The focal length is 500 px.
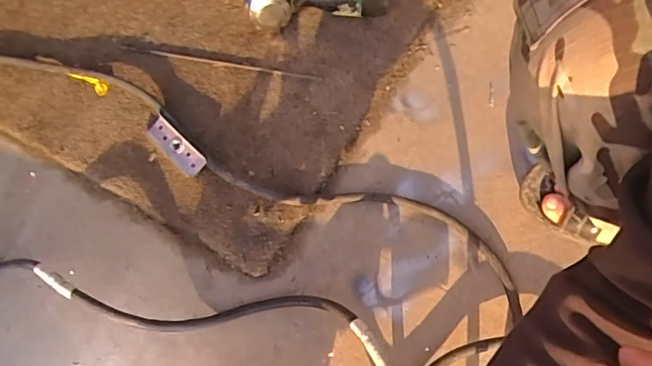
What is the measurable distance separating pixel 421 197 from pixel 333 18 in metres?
0.296

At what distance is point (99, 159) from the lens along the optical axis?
0.635 meters

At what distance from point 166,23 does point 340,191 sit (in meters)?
0.369

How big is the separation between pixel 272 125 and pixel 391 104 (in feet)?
0.535

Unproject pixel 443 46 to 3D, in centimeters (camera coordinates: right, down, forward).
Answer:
(16.7, -19.4, 71.3)

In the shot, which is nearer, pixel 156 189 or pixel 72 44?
pixel 156 189

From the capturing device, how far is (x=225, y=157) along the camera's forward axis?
62.8 cm

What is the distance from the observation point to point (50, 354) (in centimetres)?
53.9

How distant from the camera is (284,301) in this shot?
0.551m

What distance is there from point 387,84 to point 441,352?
1.149 ft

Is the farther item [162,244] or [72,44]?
[72,44]

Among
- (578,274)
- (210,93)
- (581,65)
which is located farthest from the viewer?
(210,93)

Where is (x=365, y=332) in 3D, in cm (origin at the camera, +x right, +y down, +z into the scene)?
(3.9, 14.6, 49.0)

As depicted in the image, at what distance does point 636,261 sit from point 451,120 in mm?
433

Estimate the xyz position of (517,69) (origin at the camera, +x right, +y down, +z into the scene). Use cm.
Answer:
(11.4, -6.7, 29.8)

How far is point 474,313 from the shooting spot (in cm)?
55.0

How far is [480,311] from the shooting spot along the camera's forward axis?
550 mm

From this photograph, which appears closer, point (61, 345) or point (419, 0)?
point (61, 345)

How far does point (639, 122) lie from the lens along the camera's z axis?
0.251 m

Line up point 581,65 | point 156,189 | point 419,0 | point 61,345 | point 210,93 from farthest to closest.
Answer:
point 419,0
point 210,93
point 156,189
point 61,345
point 581,65

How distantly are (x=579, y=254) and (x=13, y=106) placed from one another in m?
0.737

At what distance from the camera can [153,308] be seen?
55.6cm

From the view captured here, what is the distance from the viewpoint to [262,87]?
0.677 metres
